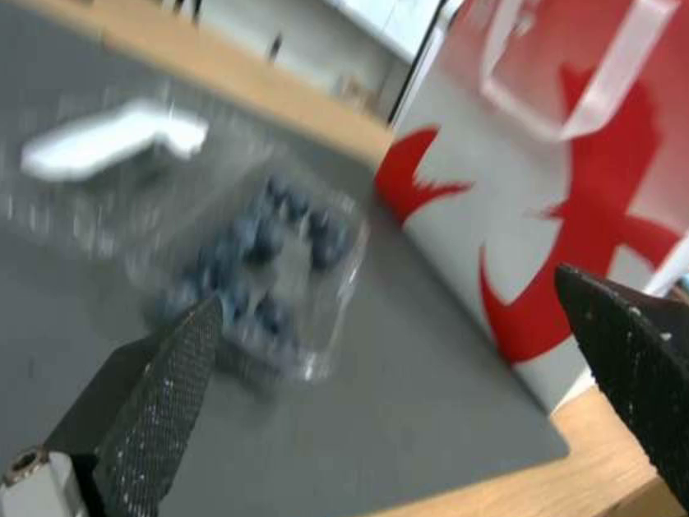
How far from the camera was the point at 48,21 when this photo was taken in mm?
339

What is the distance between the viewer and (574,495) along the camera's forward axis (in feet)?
0.986

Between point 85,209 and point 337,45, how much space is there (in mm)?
3096

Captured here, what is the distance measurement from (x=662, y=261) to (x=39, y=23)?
0.523m

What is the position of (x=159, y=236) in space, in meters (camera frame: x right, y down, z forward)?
(-0.110, -0.010, 0.239)

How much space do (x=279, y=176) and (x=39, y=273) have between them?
23.4cm

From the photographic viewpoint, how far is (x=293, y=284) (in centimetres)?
28.3

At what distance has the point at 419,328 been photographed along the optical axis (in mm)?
343

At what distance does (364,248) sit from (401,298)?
55mm

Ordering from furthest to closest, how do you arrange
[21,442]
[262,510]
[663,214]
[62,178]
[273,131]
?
[273,131]
[663,214]
[62,178]
[262,510]
[21,442]

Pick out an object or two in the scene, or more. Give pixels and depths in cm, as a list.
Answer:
- bag [617, 163]: 32.3 cm
- container [263, 244]: 27.0 cm

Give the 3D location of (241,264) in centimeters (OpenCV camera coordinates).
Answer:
(-6.6, 0.3, 25.7)

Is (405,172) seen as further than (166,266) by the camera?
Yes

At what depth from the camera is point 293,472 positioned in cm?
18.4

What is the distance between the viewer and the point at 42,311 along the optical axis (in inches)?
6.64

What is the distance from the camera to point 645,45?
28.6 cm

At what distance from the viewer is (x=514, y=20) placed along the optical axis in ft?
1.247

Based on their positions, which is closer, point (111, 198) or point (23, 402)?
point (23, 402)
